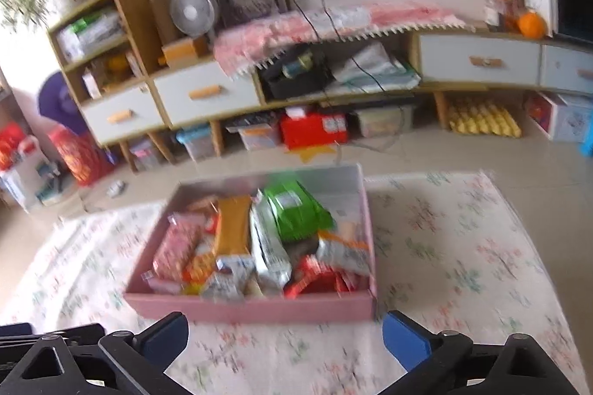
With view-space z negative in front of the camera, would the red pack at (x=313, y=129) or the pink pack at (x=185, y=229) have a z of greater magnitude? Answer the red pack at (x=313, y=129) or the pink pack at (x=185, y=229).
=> the red pack
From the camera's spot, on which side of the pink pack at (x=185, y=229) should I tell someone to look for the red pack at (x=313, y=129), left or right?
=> right
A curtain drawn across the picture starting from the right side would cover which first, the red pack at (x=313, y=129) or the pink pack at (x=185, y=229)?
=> the red pack
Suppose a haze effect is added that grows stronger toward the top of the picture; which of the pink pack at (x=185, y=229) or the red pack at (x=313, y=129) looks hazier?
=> the red pack
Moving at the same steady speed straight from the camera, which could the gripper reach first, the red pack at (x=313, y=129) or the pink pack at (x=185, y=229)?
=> the pink pack
